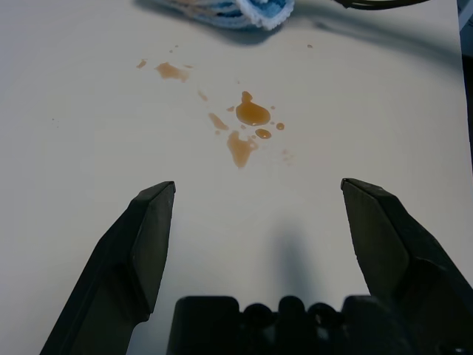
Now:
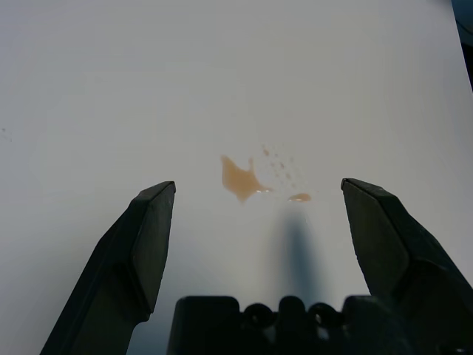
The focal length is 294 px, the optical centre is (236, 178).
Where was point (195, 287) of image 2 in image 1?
[201, 269]
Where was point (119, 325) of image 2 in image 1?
on the gripper
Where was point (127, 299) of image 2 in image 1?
on the gripper
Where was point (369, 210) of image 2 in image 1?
on the gripper
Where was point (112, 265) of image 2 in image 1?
on the gripper
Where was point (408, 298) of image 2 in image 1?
on the gripper
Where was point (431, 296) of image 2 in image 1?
on the gripper
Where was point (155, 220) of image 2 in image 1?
on the gripper
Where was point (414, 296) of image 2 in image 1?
on the gripper
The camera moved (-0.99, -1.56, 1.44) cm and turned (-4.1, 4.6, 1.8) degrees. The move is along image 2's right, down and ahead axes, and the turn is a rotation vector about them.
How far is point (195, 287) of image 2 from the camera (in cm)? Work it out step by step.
Match in image 1: (201, 269)
Lens distortion: small
Without the rotation = (201, 269) rotated by (4.1, -4.6, -1.8) degrees = (180, 249)
Shift in y = 249 - 287 = -38 px
Pixels from centre = 249 - 178 = 71 px
Depth = (focal length * move down - pixels from centre * move ahead) / shift = (294 * (-1.56) - 71 * 1.44) / (-38) = (-458.64 - 102.24) / (-38) = -560.88 / (-38) = 14.8 cm
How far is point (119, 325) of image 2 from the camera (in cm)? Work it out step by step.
Match in image 1: it moves with the camera, so can't triangulate
Estimated depth: about 7.7 cm
